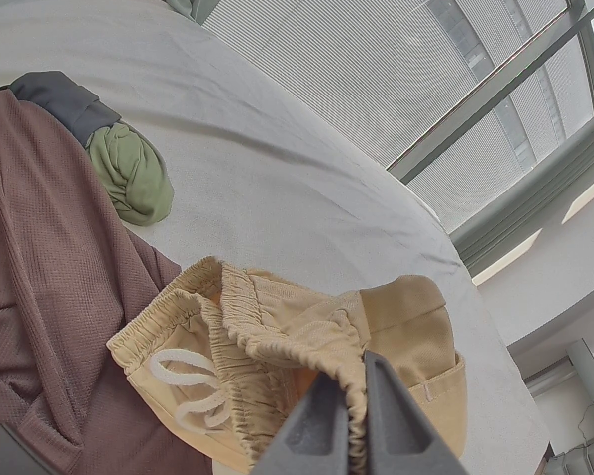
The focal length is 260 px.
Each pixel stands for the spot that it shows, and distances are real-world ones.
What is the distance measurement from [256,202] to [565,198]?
2.349 m

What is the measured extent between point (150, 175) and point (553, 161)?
2.138 m

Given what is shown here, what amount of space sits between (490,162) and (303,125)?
132.3 cm

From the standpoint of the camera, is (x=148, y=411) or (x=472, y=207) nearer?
(x=148, y=411)

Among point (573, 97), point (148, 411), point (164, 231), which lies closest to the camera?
point (148, 411)

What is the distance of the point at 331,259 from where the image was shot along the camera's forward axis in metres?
0.464

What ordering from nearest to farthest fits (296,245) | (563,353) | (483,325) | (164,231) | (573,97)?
(164,231) < (296,245) < (483,325) < (573,97) < (563,353)

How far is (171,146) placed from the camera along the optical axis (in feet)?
1.219

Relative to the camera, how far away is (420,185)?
1452mm

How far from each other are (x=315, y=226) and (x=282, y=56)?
3.153ft

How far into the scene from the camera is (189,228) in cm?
31.7

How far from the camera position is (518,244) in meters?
1.597

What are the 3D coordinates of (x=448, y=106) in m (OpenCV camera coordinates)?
(0.847, -0.759, 1.197)

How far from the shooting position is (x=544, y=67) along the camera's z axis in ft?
2.785

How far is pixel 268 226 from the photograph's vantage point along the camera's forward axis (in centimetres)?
41.5

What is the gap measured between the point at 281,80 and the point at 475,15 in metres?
1.053

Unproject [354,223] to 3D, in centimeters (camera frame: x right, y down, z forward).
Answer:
(13.9, -3.5, 61.8)

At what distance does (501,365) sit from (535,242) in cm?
147.3

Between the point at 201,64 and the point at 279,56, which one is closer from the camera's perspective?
the point at 201,64

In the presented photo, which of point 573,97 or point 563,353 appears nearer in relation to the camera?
point 573,97

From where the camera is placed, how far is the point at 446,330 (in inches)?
3.57

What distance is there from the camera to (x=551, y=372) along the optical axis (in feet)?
4.539

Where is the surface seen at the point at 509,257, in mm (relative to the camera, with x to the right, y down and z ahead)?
(1691, 190, 1641)
